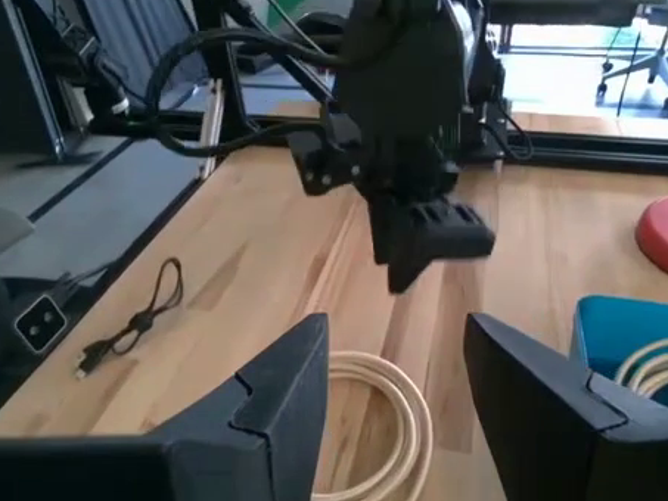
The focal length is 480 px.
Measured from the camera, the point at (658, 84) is 285.8 centimeters away.
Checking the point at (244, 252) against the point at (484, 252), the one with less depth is the point at (484, 252).
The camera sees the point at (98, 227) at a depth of 214.1 centimeters.
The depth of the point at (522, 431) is 7.6 centimeters.
